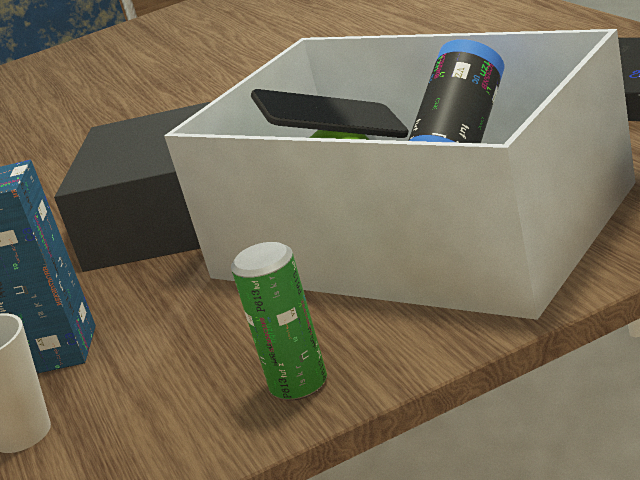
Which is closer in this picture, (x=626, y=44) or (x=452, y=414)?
(x=626, y=44)

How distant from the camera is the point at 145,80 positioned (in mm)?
1901

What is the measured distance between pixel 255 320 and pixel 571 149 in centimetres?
33.4

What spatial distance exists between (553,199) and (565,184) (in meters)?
0.03

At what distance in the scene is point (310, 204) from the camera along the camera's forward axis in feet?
3.57

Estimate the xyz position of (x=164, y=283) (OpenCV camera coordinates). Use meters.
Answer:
(-0.170, 0.047, 1.239)

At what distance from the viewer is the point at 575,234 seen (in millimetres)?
1065

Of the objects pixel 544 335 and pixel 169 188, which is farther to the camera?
pixel 169 188

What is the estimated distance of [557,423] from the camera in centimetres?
213.5

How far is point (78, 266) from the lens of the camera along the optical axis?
52.31 inches

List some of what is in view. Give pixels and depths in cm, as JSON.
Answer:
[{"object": "box", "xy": [40, 274], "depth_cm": 108.1}, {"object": "phone", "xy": [328, 113], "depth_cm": 116.8}]

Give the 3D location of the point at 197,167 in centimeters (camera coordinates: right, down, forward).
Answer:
(-12.4, -7.3, 114.6)

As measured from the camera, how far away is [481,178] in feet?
3.16

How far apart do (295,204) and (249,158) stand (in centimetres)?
6.3

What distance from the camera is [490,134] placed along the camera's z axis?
4.091ft

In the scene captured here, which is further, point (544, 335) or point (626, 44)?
point (626, 44)

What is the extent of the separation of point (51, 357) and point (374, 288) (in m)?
0.33

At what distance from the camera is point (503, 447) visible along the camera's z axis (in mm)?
2112
